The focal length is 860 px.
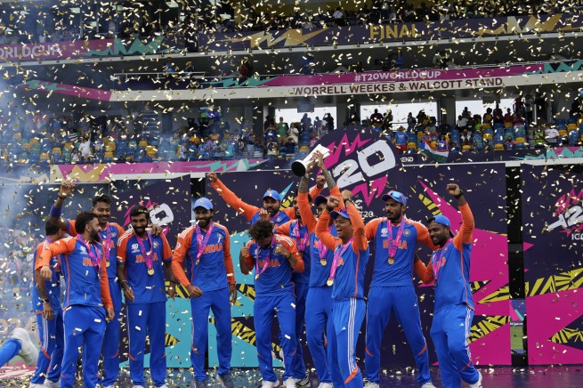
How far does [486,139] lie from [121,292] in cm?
1884

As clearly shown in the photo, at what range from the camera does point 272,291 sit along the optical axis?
991cm

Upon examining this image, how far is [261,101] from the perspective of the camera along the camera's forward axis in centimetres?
3143

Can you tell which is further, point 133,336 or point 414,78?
point 414,78

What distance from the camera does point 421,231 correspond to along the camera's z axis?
32.2 ft

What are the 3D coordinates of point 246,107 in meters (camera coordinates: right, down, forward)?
(-1.67, -3.19, 31.70)

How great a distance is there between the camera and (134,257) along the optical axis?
9.94 meters

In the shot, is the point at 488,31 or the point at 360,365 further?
the point at 488,31

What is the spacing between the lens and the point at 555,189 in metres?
11.8

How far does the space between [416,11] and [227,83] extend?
7.06m

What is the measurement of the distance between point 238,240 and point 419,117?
17.7 metres

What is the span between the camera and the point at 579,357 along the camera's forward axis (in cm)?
1163

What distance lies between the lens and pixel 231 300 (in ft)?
33.8

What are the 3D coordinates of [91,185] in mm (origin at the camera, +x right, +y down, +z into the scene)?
(-6291, -267, 26830)

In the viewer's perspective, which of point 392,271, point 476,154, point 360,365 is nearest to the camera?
point 392,271

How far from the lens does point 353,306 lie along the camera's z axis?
26.2 ft

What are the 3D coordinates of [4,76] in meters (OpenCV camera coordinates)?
(-10.03, -4.13, 29.81)

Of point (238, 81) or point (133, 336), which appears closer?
point (133, 336)

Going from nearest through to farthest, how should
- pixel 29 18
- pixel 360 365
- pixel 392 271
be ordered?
pixel 392 271, pixel 360 365, pixel 29 18

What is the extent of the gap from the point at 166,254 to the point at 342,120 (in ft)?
73.2

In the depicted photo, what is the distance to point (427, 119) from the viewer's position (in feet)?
93.0

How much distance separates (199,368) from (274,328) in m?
1.93

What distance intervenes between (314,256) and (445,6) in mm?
22994
